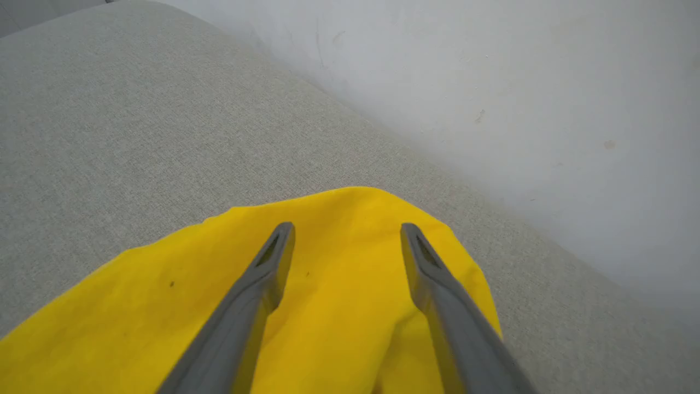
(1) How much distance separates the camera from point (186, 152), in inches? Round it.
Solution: 9 inches
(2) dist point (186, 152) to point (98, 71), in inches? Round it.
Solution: 6 inches
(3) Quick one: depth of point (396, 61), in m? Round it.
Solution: 0.34 metres
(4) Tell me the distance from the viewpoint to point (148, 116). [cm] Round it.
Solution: 25 centimetres
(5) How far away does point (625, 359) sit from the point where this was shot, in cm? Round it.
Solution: 19 centimetres
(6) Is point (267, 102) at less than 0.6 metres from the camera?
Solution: yes
